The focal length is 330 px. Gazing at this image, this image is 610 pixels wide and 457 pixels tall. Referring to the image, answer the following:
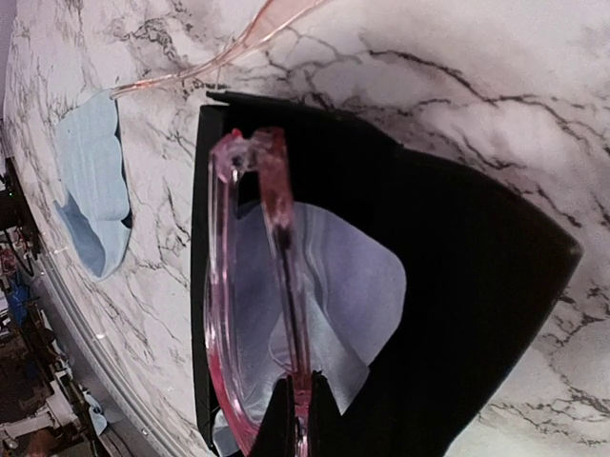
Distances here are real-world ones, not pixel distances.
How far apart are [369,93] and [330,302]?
64 mm

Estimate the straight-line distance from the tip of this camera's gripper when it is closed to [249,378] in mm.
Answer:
17

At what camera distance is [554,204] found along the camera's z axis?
0.065m

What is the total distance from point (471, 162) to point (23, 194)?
0.542m

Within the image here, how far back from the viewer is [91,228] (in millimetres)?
214

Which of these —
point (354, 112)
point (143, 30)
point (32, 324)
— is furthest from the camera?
point (32, 324)

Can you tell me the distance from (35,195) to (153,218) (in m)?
0.303

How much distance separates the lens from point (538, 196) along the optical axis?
0.221ft

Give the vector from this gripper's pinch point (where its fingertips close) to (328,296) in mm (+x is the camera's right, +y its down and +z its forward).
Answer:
(9, -30, 8)

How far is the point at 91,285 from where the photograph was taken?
0.255 metres

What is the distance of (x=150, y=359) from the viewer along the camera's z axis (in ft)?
0.724

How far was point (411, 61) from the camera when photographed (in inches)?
3.00

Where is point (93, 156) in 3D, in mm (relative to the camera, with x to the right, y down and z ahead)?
(-134, -46, 186)

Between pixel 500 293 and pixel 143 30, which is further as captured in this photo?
pixel 143 30

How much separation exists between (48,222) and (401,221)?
1.259 feet

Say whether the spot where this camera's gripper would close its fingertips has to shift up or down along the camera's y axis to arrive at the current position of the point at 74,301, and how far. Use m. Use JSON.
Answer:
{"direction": "down", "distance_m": 0.035}

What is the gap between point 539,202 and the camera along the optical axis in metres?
0.068

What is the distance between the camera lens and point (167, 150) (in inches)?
5.51

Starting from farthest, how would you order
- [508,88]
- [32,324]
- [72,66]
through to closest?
[32,324] → [72,66] → [508,88]

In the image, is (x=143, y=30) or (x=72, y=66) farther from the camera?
(x=72, y=66)

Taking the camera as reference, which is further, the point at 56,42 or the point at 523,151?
the point at 56,42

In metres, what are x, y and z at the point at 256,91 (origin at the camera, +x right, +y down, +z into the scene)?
(-0.014, -0.046, 0.105)

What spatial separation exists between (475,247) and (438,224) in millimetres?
12

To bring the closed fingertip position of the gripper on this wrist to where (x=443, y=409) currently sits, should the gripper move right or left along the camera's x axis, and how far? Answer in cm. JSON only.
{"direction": "right", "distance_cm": 4.9}

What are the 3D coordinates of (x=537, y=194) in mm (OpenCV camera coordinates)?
(60, -8, 67)

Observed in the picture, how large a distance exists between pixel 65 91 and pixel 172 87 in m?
0.154

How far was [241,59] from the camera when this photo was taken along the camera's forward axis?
105mm
